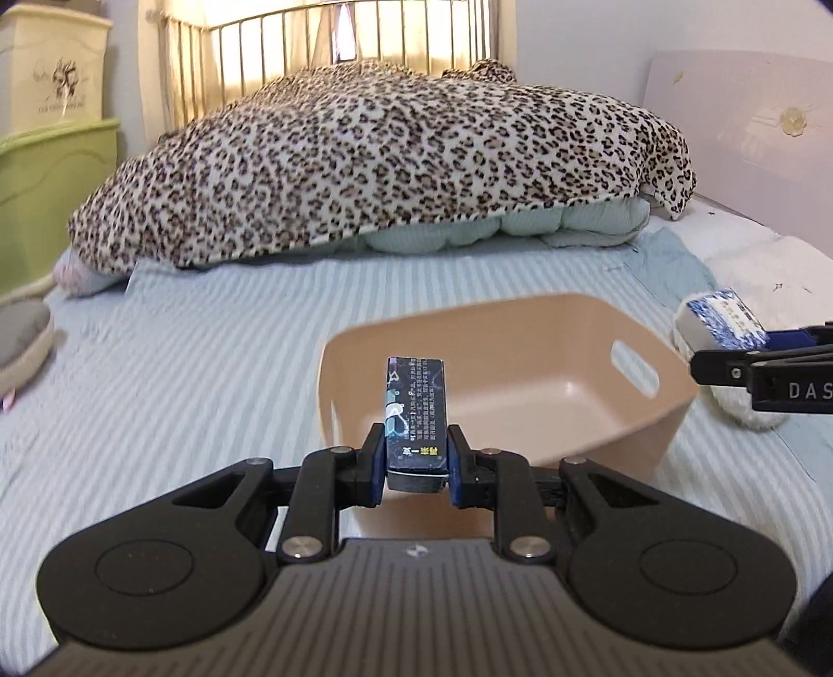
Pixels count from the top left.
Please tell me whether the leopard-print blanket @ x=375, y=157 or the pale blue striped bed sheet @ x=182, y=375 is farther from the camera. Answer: The leopard-print blanket.
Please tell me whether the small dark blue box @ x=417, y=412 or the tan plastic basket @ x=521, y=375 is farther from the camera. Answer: The tan plastic basket.
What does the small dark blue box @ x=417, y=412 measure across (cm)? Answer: 2.2 centimeters.
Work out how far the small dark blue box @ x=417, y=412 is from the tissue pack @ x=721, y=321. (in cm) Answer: 17.7 centimeters.
